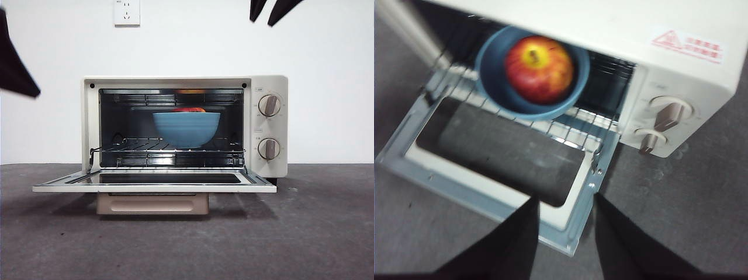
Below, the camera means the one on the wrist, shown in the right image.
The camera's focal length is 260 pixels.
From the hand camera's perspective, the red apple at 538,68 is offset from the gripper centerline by 4.2cm up.
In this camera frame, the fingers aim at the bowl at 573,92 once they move up.
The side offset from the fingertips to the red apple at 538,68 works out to 2.8cm left.
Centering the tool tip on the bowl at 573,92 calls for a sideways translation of 0.8cm right.
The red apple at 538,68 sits 27.3cm from the camera.
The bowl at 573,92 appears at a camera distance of 29.1cm.
